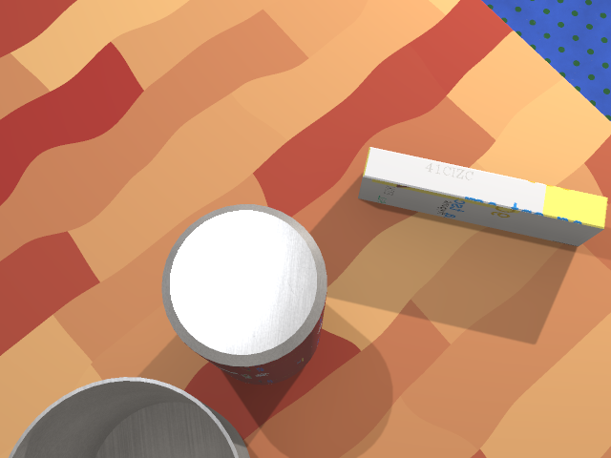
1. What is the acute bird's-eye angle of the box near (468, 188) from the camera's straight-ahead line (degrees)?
76
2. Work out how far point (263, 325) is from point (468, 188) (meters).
0.16
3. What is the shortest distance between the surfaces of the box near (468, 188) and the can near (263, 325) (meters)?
0.06
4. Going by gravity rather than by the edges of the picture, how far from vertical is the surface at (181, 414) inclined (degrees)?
90
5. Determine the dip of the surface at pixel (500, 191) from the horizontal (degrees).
0
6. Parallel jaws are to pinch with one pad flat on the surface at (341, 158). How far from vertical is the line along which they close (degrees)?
0
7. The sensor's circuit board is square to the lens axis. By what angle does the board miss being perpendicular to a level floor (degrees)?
73
